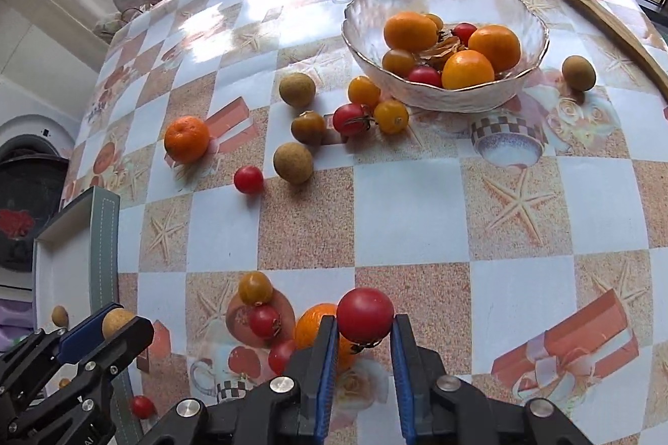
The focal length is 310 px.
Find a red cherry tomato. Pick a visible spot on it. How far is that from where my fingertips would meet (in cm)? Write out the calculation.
Where the fingertips would meet: pixel (365, 333), depth: about 12.9 cm
Red cherry tomato: pixel (366, 311), depth: about 11.0 cm
Ahead = object depth - fingertip depth = 11.0 - 12.9 = -1.9 cm
Right of the fingertips: about 0.0 cm
Down from the fingertips: about -1.3 cm
Straight-line distance = sqrt(ahead^2 + right^2 + down^2) = sqrt((-1.9)^2 + 0.0^2 + (-1.3)^2) = 2.3 cm
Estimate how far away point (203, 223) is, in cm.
21.0
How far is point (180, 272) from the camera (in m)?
0.208
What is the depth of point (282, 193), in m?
0.198
